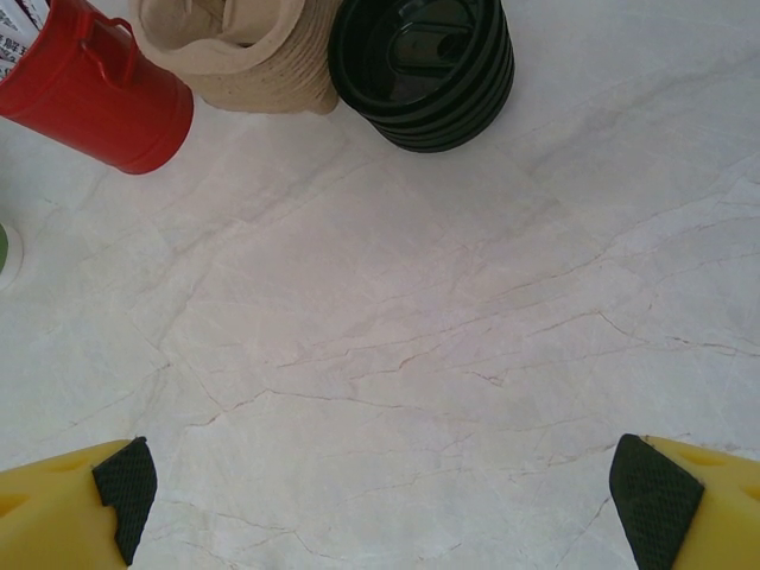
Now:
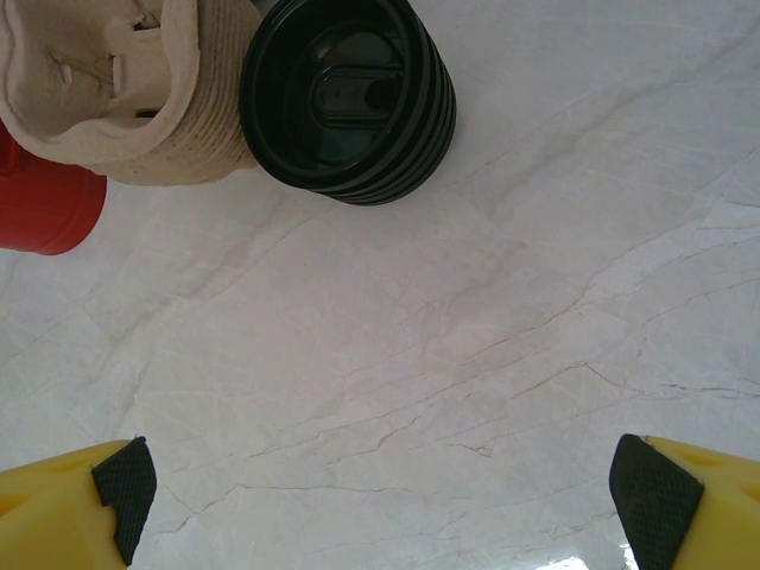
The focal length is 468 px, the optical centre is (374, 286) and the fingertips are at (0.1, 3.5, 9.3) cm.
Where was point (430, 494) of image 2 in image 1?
[441, 415]
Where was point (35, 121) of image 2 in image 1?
[158, 37]
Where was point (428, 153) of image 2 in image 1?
[483, 107]
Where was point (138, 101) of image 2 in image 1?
[240, 37]
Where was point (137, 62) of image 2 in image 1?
[245, 4]
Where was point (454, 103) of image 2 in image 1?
[512, 70]
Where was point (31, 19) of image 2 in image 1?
out of view
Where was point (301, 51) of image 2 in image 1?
[389, 6]
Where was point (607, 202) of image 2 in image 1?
[638, 172]
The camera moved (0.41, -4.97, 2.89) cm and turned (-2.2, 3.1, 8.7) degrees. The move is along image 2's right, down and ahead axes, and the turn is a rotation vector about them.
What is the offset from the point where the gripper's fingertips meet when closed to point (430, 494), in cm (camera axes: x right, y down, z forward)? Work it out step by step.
In image 1: (441, 415)
Lens distortion: small
Without the rotation = (441, 415) rotated by (2.2, -3.1, -8.7) degrees = (432, 386)
Disparity in y = 386 - 494 = -108 px
Pixels from centre = 386 - 286 = 100 px
Depth = (focal length * move down - pixels from centre * move ahead) / disparity = (468 * (-4.97) - 100 * 2.89) / (-108) = (-2325.96 - 289) / (-108) = -2614.96 / (-108) = 24.2 cm
Right of the camera = (x - centre x) * depth / focal length = (430 - 374) * 24.2 / 468 = 2.9 cm
Down from the camera = (y - centre y) * depth / focal length = (494 - 286) * 24.2 / 468 = 10.8 cm
From the fingertips = (right, down, depth) - fingertips = (2.9, 10.8, 24.2) - (0.1, 3.5, 9.3) = (2.8, 7.3, 14.9) cm
Between the fingers? no
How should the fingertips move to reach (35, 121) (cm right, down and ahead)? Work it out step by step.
In image 1: (158, 37)
Lens distortion: small
Without the rotation = (158, 37) rotated by (2.2, -3.1, -8.7) degrees = (83, 45)
Disparity in y = 45 - 121 = -76 px
Pixels from centre = 45 - 286 = -241 px
Depth = (focal length * move down - pixels from centre * move ahead) / disparity = (468 * (-4.97) - (-241) * 2.89) / (-76) = (-2325.96 - (-696.49)) / (-76) = -1629.47 / (-76) = 21.4 cm
Right of the camera: about -15.7 cm
Down from the camera: about -7.6 cm
From the fingertips = (right, down, depth) - fingertips = (-15.7, -7.6, 21.4) - (0.1, 3.5, 9.3) = (-15.8, -11.1, 12.1) cm
Between the fingers? no
